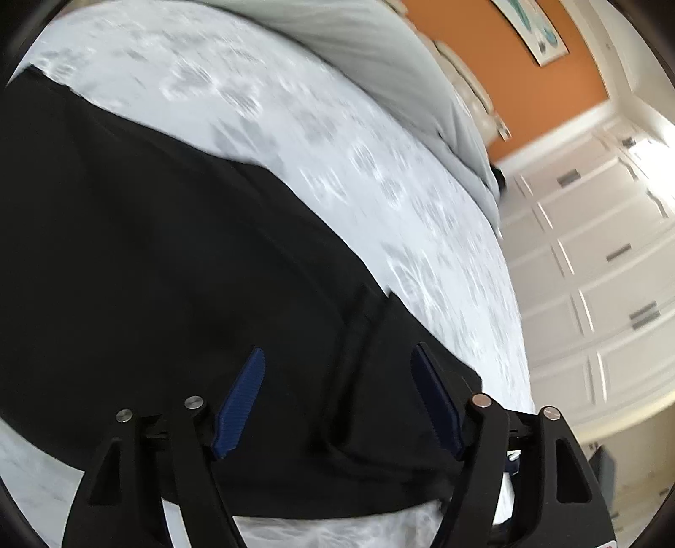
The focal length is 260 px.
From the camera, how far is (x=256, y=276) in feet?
0.571

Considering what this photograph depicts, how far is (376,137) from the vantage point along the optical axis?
1.611 feet

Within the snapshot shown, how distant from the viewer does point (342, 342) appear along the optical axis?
207 mm

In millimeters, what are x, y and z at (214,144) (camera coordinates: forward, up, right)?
(204, 133, -119)

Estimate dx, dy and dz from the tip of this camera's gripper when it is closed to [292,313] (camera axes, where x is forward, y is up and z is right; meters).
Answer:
(0.054, 0.013, -0.032)

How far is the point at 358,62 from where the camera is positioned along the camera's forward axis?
550 millimetres

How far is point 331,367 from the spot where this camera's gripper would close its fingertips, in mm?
68

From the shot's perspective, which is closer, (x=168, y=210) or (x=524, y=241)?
(x=168, y=210)

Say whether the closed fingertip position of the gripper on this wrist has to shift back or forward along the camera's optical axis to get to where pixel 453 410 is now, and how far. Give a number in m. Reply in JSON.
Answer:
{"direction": "back", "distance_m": 0.061}

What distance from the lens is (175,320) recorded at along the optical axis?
0.421 ft

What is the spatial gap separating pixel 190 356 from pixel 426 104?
886 millimetres

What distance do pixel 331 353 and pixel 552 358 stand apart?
1506 mm

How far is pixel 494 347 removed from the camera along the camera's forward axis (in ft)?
1.592

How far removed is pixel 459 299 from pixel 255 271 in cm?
37.5

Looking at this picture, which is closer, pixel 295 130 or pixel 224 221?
pixel 224 221

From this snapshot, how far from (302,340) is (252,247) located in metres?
0.075

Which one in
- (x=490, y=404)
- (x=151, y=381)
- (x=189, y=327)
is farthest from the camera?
(x=189, y=327)

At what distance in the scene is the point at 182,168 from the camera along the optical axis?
0.510 feet

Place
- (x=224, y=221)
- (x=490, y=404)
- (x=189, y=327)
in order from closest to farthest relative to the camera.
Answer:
(x=490, y=404)
(x=189, y=327)
(x=224, y=221)

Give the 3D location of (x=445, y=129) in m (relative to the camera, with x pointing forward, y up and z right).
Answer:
(0.756, 0.546, 0.378)

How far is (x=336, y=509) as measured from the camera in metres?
0.141

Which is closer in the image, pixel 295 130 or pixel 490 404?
pixel 490 404

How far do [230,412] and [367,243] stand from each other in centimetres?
25.7

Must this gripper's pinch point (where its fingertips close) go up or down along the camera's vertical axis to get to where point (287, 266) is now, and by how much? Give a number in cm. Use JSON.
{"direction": "up", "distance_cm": 4.8}

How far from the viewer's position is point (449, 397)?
0.074 meters

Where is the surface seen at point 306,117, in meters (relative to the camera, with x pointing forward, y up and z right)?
(0.338, 0.253, -0.048)

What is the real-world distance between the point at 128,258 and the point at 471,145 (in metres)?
1.132
